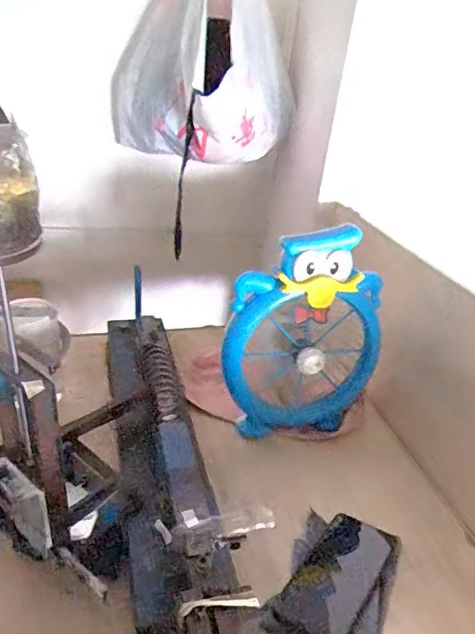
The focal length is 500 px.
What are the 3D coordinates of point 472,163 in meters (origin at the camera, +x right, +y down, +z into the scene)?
(0.570, -0.372, 1.204)

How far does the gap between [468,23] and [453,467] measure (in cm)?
83.8

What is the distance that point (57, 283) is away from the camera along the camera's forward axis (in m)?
1.196

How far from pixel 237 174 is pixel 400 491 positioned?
755 mm

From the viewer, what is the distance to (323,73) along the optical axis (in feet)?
3.228

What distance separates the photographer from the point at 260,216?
1318mm

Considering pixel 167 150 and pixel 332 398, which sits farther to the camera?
pixel 167 150

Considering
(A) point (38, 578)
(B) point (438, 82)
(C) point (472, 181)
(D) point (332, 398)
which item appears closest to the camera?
(A) point (38, 578)

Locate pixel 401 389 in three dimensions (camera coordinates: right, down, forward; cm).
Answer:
(23.6, 10.4, 71.3)

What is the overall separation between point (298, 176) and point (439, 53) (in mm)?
381

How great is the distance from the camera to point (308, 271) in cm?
63.5

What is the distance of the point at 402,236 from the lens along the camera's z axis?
1.278 m

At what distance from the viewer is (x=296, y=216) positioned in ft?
4.337

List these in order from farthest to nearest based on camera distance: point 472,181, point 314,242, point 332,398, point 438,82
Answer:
1. point 472,181
2. point 438,82
3. point 332,398
4. point 314,242

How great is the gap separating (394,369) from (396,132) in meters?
0.562

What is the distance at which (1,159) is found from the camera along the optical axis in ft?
0.925

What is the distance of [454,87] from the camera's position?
41.04 inches

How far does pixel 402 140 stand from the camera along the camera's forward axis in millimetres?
1053

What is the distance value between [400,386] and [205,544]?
417mm

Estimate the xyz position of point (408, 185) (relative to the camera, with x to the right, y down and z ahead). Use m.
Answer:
(0.405, -0.309, 1.170)

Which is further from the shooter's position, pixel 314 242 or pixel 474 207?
pixel 474 207

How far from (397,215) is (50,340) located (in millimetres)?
900

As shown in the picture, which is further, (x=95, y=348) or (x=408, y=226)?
(x=408, y=226)
